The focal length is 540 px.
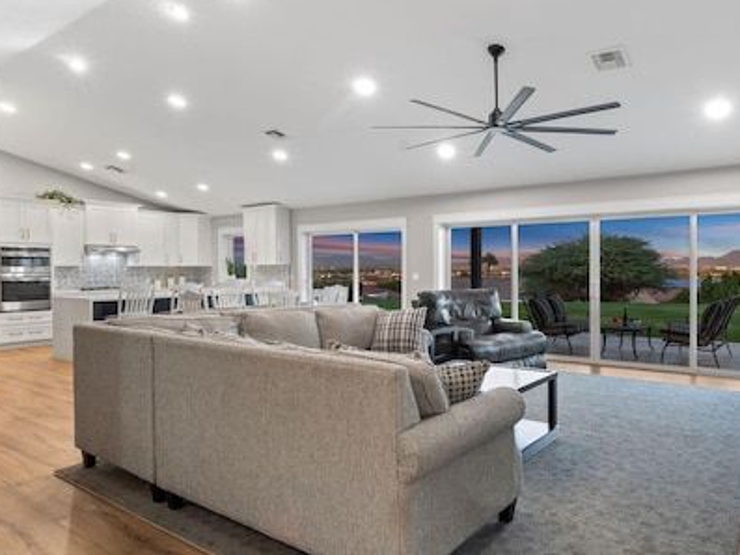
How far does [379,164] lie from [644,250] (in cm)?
361

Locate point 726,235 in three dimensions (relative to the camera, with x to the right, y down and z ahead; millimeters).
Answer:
(4168, -493, 5775)

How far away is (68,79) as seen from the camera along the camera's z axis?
6.36m

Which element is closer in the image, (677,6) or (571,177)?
(677,6)

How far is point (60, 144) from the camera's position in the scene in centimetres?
864

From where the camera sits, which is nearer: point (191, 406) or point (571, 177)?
point (191, 406)

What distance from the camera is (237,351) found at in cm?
239

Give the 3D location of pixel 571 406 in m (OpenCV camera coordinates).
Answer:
(1.75, 1.11, 4.45)

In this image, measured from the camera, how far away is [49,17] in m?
4.75

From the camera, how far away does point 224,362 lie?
96.0 inches

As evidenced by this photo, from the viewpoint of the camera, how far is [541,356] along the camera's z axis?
19.1 ft

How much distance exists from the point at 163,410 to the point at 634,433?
10.2ft

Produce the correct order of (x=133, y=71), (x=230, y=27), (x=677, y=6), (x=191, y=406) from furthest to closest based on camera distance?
(x=133, y=71) → (x=230, y=27) → (x=677, y=6) → (x=191, y=406)

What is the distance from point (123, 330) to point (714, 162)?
5.82m

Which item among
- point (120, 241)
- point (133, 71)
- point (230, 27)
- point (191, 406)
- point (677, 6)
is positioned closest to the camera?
point (191, 406)

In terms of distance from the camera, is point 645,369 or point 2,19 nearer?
point 2,19

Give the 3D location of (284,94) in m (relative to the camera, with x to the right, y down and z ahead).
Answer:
(-0.84, -1.89, 5.61)

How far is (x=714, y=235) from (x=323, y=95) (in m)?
4.72

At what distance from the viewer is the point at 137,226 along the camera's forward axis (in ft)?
34.2

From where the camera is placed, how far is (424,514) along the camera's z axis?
6.17 feet

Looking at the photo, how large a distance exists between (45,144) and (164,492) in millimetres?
7700

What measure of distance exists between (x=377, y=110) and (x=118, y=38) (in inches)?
95.8

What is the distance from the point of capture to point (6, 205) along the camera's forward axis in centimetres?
885
